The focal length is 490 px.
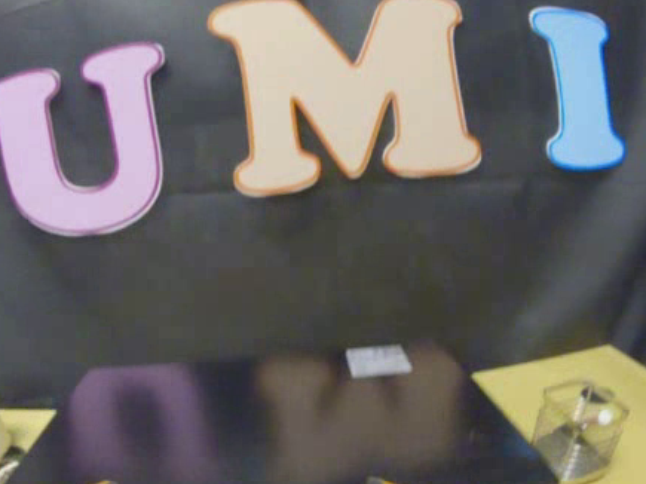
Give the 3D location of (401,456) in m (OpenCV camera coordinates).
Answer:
(0.048, 0.135, 0.245)

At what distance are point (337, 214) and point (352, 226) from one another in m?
0.029

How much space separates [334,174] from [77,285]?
0.421 meters

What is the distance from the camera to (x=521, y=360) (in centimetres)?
75.0

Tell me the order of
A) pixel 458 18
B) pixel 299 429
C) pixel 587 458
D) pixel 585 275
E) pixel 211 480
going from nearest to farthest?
pixel 211 480, pixel 299 429, pixel 587 458, pixel 458 18, pixel 585 275

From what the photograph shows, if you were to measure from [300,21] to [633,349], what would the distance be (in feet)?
2.888

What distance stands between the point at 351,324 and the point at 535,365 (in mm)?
320

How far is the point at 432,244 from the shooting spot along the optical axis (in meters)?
0.713

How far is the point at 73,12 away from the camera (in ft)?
1.858

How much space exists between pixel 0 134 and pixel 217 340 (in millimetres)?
493

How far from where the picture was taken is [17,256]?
2.087 ft

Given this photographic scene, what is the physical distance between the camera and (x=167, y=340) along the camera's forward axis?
2.281 ft

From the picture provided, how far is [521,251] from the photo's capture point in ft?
2.409

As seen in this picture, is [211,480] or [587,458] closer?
[211,480]

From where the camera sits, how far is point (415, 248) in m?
0.711

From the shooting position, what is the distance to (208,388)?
348mm

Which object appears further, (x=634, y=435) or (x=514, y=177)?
(x=514, y=177)

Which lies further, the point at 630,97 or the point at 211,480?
the point at 630,97

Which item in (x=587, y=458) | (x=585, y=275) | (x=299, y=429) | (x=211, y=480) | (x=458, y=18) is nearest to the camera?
(x=211, y=480)

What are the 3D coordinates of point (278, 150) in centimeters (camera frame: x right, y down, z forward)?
(-5.8, -14.4, 65.3)

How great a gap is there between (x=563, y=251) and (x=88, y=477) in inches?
29.82

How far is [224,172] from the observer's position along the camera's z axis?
25.63 inches

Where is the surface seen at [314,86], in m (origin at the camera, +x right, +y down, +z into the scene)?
(-0.006, -0.244, 0.637)
